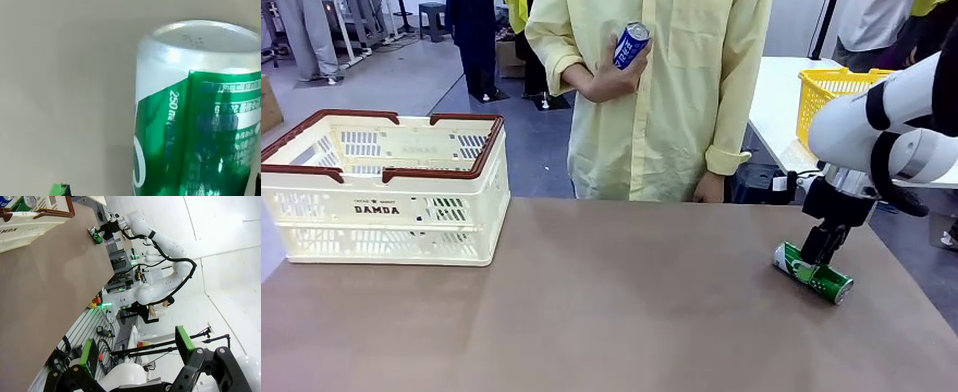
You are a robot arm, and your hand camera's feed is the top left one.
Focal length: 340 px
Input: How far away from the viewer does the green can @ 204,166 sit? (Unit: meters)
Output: 0.117m
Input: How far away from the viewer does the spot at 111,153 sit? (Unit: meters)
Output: 0.199m
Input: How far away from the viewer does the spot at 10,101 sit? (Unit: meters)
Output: 0.206m
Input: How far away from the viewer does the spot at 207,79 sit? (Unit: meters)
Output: 0.106m
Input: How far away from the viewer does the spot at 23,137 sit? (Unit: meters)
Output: 0.215m
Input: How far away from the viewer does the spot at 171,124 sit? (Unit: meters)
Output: 0.115m
